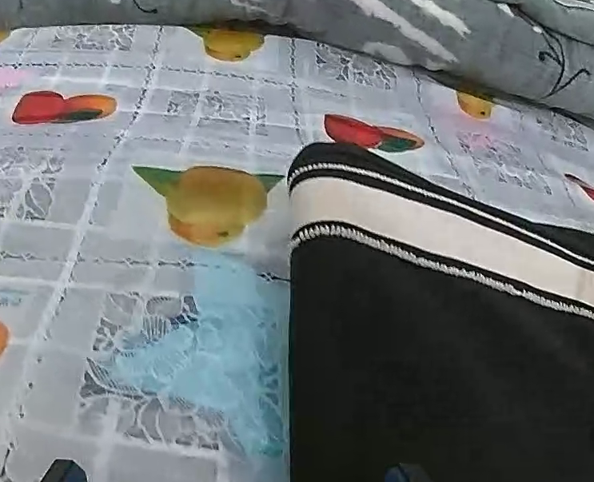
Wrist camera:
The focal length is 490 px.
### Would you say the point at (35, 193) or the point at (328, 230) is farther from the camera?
the point at (35, 193)

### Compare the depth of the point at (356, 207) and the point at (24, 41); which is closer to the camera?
the point at (356, 207)

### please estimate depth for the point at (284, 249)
25.2 cm

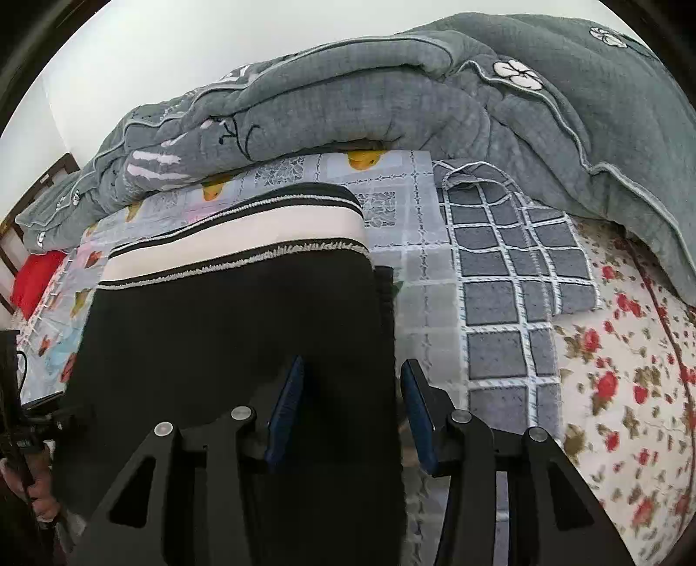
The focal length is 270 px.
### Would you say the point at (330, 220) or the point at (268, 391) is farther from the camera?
the point at (330, 220)

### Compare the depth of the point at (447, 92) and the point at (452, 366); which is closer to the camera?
the point at (452, 366)

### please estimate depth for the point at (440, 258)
19.3 cm

